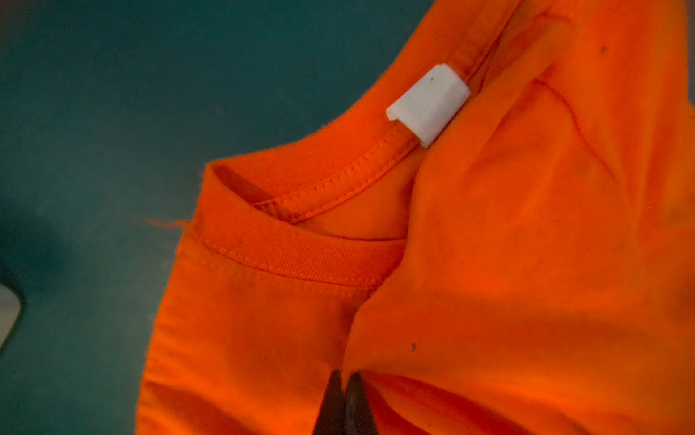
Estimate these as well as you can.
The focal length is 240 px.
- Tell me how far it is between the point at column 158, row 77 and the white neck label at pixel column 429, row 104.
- 4.3 inches.
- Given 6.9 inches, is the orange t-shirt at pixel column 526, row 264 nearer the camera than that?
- Yes.
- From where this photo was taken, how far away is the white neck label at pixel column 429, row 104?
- 3.8 inches.
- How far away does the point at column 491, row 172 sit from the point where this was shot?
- 4.0 inches.
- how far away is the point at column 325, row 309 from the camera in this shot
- 4.2 inches.
